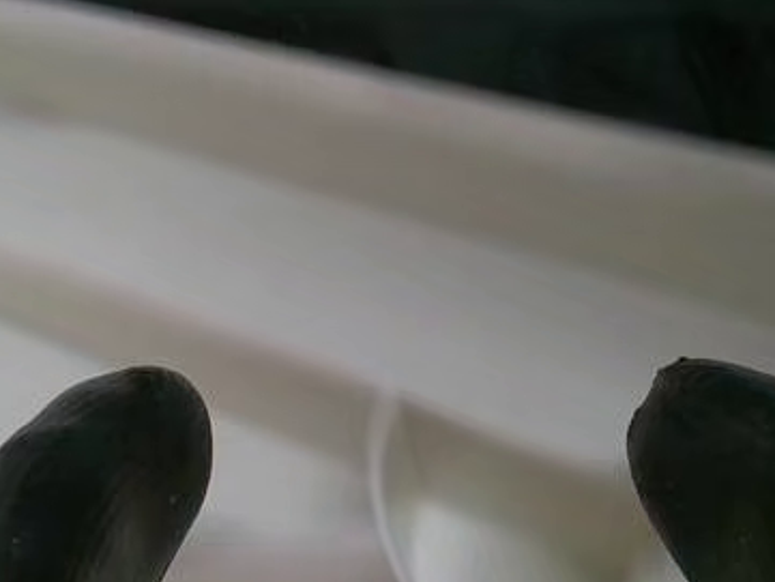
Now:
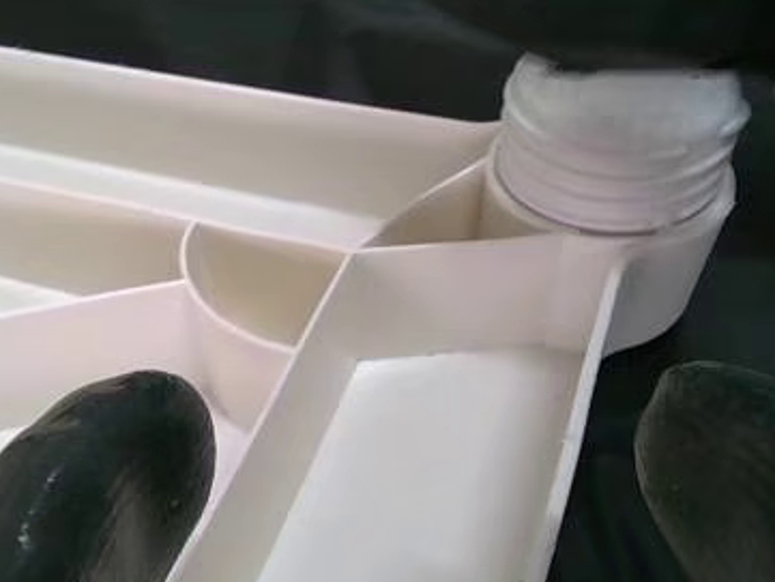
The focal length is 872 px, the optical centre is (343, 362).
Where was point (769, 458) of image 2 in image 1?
on the gripper
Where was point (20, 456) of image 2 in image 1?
on the gripper
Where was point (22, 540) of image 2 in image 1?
on the gripper
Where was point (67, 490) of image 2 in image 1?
on the gripper
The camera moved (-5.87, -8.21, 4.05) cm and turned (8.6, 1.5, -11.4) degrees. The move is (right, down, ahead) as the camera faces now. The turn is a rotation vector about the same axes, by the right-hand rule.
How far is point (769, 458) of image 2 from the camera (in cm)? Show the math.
Match in image 1: it moves with the camera, so can't triangulate
Depth ≈ 7.5 cm
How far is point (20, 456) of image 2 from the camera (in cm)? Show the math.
Match in image 1: it moves with the camera, so can't triangulate
Depth ≈ 7.3 cm
